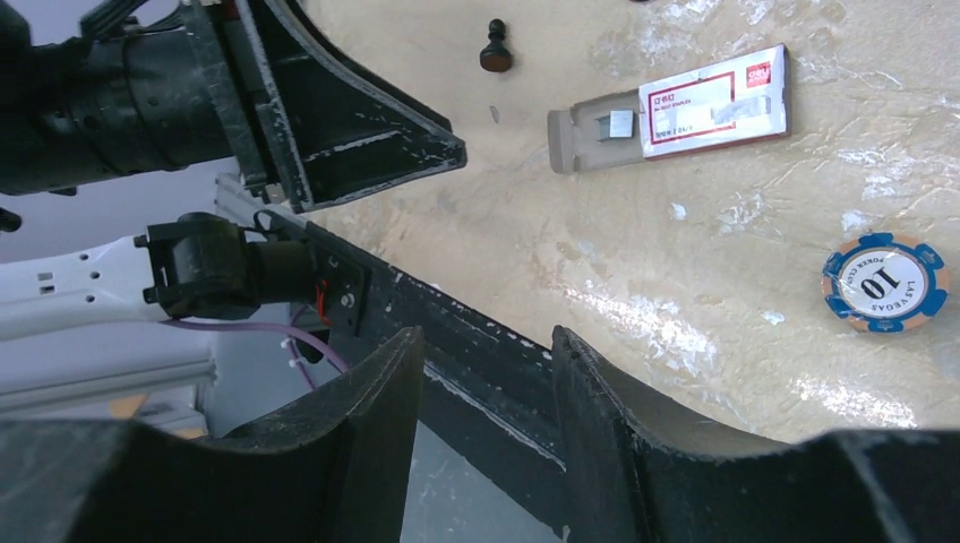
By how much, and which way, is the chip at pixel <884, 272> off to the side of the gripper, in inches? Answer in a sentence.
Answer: The lateral move that lines the hand up with the chip at pixel <884, 272> is 6.2 in to the right.
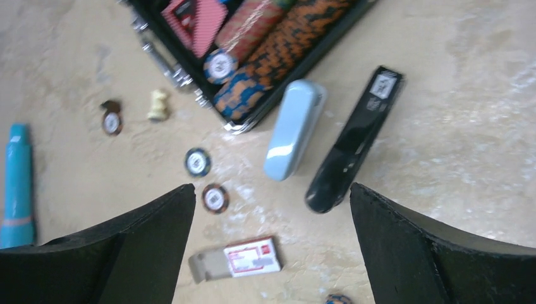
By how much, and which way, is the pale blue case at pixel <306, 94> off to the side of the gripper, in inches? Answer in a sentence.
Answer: The lateral move that lines the hand up with the pale blue case at pixel <306, 94> is 1.2 in to the right.
